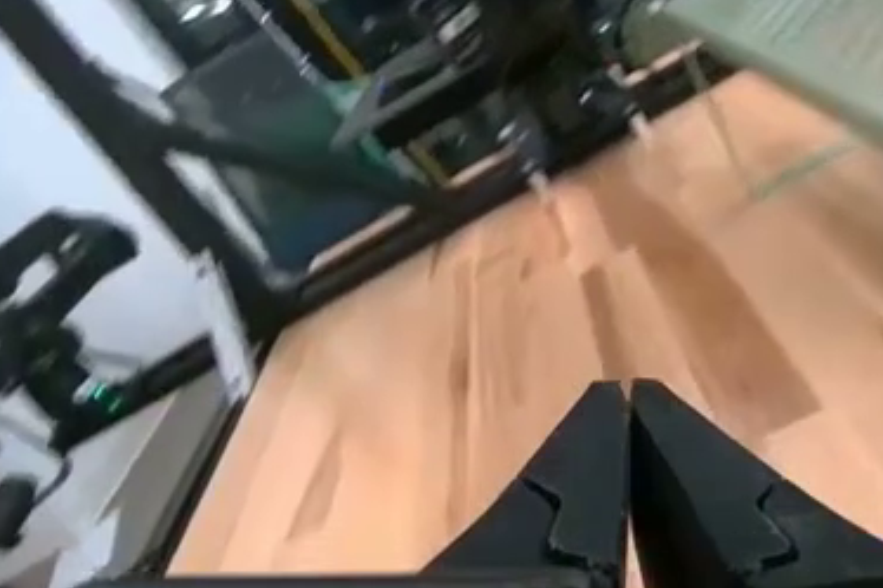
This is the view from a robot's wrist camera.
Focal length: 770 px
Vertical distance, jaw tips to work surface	165 millimeters.
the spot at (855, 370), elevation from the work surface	0 millimeters.
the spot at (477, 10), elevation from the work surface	179 millimeters.
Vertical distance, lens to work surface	230 millimeters.
